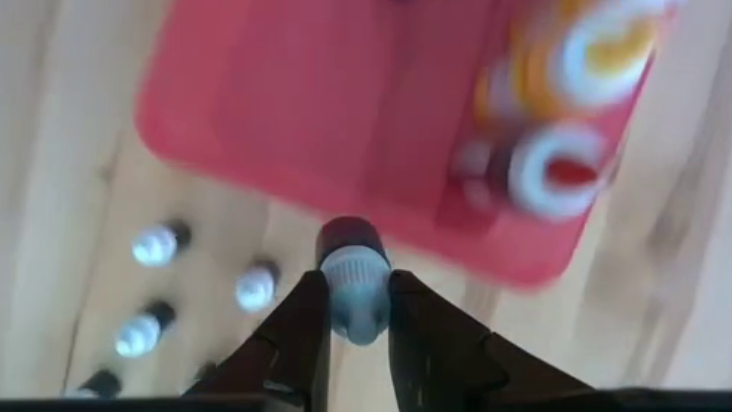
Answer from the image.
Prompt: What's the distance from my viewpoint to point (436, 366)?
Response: 7.5cm

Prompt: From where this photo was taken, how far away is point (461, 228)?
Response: 26.5cm

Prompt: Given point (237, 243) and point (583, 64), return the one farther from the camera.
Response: Point (237, 243)

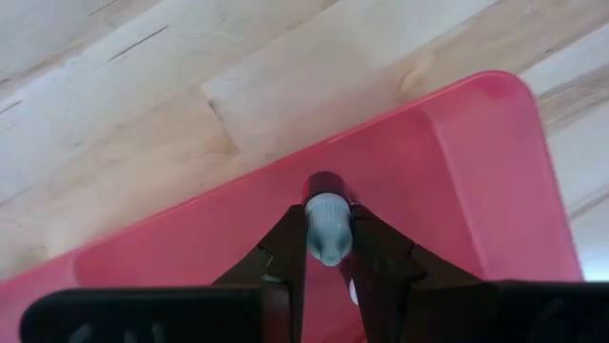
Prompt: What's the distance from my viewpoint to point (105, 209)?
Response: 17.8cm

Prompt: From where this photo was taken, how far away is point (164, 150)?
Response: 17.5cm

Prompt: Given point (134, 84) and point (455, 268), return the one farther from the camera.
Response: Point (134, 84)

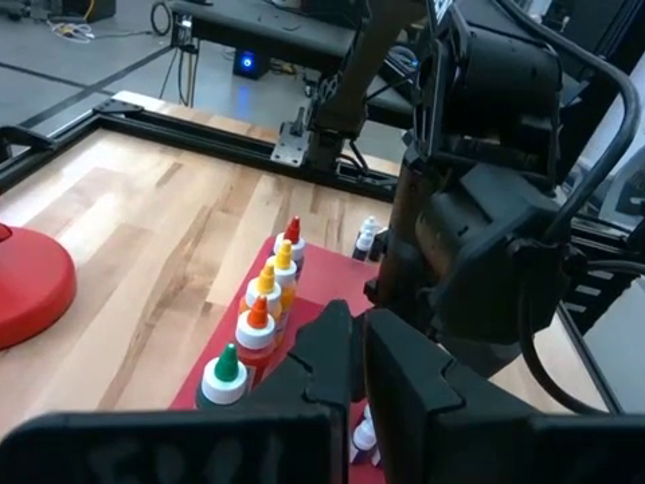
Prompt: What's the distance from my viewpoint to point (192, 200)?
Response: 59.7cm

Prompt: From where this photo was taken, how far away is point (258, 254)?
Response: 53.2cm

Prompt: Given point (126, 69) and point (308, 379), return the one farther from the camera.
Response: Point (126, 69)

